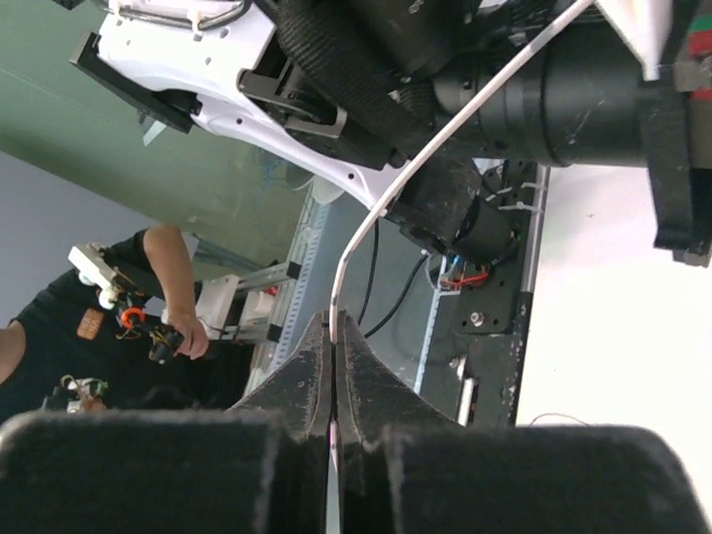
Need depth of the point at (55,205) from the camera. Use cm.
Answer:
187.9 cm
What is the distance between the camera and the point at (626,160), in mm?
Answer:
158 mm
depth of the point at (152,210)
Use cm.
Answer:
219.9 cm
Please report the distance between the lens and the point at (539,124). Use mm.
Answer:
161 mm
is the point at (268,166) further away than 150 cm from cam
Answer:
no
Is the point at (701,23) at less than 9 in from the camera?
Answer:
yes
